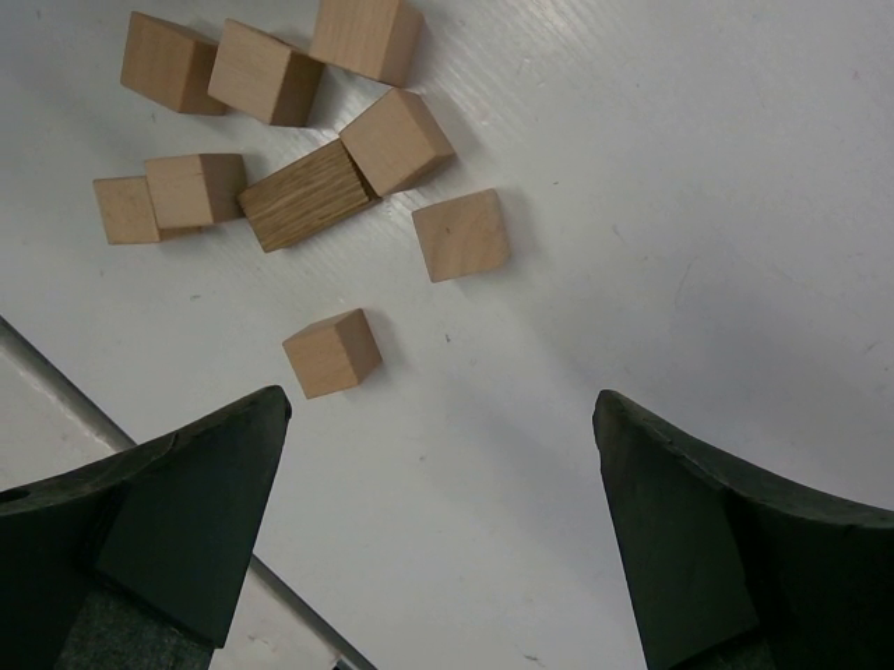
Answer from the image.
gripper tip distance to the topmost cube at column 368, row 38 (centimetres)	13.9
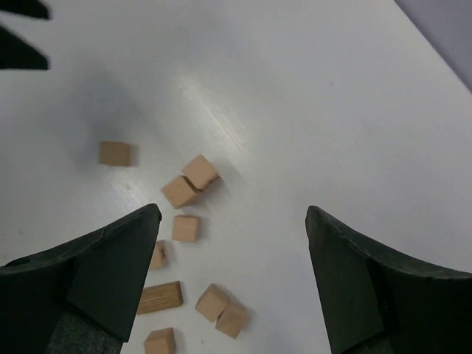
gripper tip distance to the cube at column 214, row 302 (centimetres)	25.5
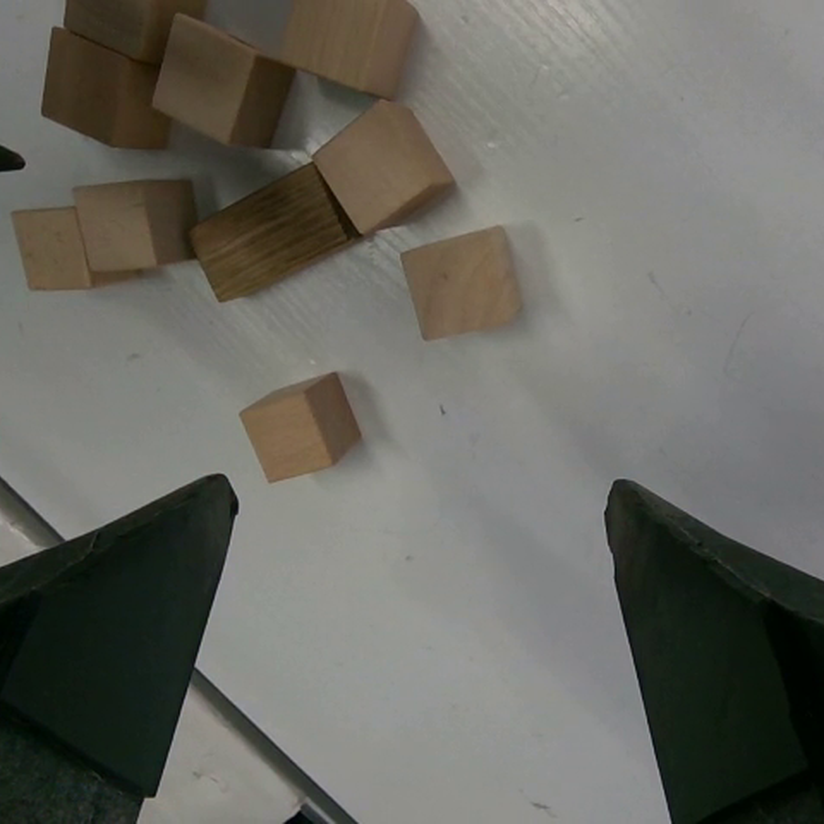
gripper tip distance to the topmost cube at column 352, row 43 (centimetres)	13.9
